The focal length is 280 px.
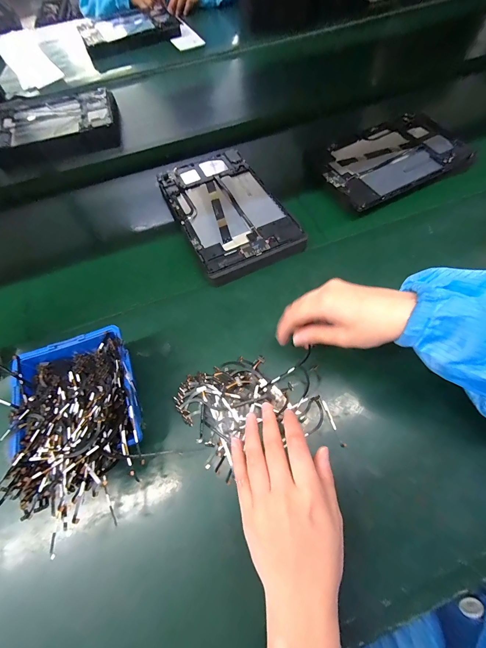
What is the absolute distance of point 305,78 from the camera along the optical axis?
2.549 ft

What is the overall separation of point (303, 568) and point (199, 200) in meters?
0.466

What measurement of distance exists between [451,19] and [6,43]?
1.188 meters

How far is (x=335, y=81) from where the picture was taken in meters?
0.795

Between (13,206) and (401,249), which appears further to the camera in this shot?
(13,206)

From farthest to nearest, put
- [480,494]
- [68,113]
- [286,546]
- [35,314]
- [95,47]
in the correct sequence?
[95,47] > [68,113] > [35,314] > [480,494] > [286,546]

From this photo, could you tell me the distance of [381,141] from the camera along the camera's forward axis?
50.0 cm

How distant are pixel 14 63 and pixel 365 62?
36.36 inches

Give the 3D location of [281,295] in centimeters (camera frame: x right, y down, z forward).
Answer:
(5.4, -3.9, 39.0)

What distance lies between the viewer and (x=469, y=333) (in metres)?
0.226

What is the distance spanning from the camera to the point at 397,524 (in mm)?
275

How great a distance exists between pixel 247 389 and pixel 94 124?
607mm

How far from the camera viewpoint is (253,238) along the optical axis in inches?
15.98

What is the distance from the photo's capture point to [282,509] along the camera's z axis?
221 mm

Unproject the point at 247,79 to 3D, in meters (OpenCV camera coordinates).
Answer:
(0.014, -0.695, 0.805)

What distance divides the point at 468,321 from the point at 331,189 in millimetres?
318

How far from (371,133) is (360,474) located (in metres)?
0.559

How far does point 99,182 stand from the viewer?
54.8cm

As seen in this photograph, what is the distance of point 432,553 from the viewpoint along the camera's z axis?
0.263m

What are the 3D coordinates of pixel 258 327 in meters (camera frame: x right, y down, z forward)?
(0.020, 0.005, 0.368)

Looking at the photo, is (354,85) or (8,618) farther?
(354,85)

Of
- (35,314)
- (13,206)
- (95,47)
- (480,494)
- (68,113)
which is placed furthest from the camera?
(95,47)

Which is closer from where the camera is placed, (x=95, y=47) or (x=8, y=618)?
(x=8, y=618)
